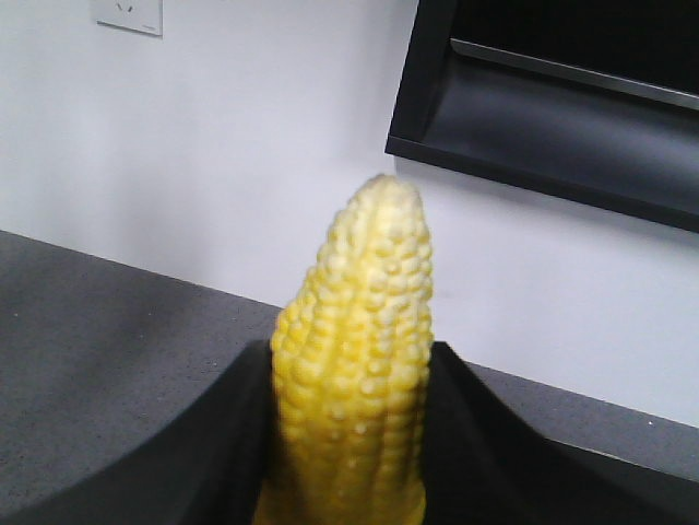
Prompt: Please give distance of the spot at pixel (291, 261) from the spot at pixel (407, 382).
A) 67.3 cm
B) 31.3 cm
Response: A

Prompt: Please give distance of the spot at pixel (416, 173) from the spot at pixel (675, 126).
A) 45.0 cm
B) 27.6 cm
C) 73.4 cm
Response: B

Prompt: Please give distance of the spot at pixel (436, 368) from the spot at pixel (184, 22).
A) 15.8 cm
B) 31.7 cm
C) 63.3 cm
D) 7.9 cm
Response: C

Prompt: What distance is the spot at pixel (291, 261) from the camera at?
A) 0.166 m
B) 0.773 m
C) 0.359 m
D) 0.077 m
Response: B

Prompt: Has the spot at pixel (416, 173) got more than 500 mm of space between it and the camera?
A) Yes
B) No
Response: A

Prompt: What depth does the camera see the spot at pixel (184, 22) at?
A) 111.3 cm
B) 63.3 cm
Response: B

